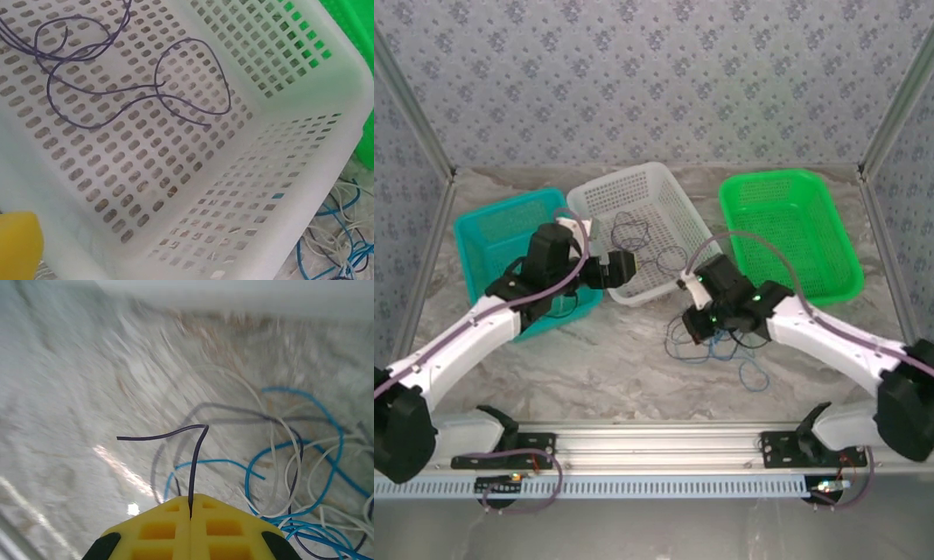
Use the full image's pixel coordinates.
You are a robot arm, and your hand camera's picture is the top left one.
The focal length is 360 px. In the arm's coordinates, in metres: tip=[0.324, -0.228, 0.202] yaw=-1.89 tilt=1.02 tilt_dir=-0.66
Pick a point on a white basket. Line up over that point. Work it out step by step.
White basket: at (299, 117)
Going straight down, the gripper lands at: (86, 264)
Error right in the image ~ 0.151 m
Error up in the image ~ 0.119 m
Image right, in the arm's axes = (cos(yaw), sin(yaw)) = (cos(-1.89), sin(-1.89)) = (-0.314, -0.949)
Image up, in the arm's axes = (-sin(yaw), cos(yaw)) = (0.949, -0.314)
Move = error right * image right + error up * image up = 0.151 * (-0.314, -0.949) + 0.119 * (0.949, -0.314) = (0.066, -0.181) m
Target = tip + move = (0.324, -0.228) + (0.066, -0.181) = (0.390, -0.409) m
Distance to move = sqrt(0.066**2 + (-0.181)**2) = 0.193 m
Already lined up (within 0.02 m)? 0.193 >= 0.02, so no
